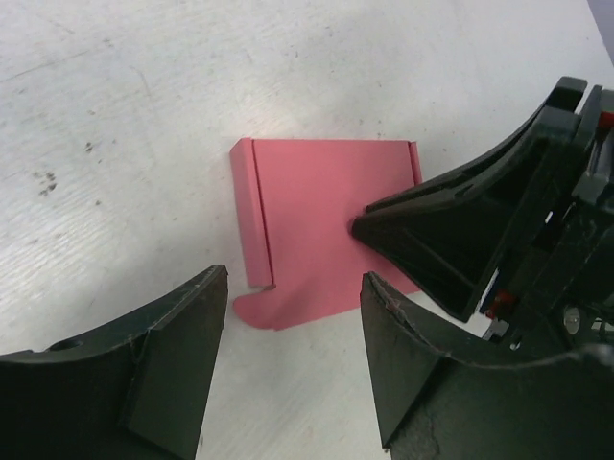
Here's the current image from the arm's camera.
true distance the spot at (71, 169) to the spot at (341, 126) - 17 centimeters
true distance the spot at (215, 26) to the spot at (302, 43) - 6 centimeters
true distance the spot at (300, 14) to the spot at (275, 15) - 2 centimeters
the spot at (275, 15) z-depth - 25 centimeters
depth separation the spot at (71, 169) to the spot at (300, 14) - 8 centimeters
